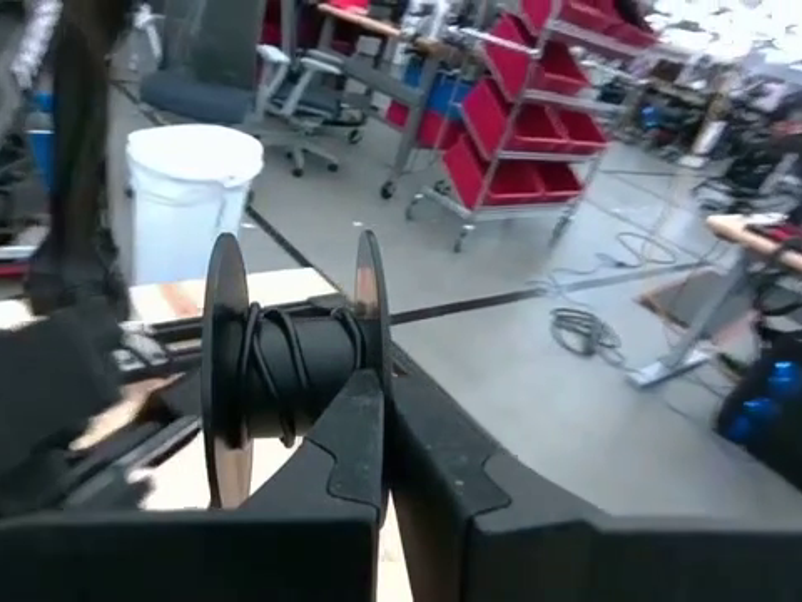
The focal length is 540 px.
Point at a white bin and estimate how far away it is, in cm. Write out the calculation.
Position in the image: (194, 164)
Edges: (135, 205), (245, 200)
Apparent size = √((245 − 135)² + (205 − 200)²) = 110 px
True size ≈ 35.5 cm
Distance from the camera = focal length × true size / apparent size = 540 × 35.5 / 110 = 174.3 cm
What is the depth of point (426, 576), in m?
0.075
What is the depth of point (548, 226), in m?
3.979
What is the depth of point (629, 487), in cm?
185.1
